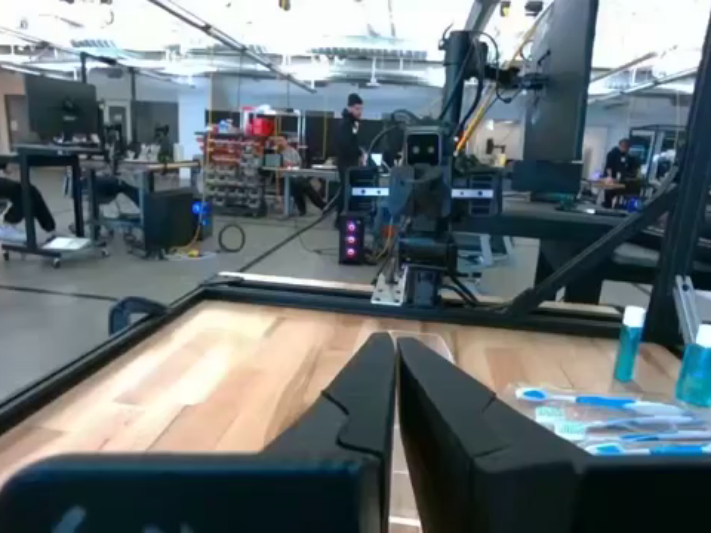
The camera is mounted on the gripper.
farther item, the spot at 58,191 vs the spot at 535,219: The spot at 58,191
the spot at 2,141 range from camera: 4.6 m
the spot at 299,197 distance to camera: 4.9 m
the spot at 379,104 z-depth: 4.7 m
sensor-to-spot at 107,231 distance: 4.0 m
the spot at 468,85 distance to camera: 1.1 m
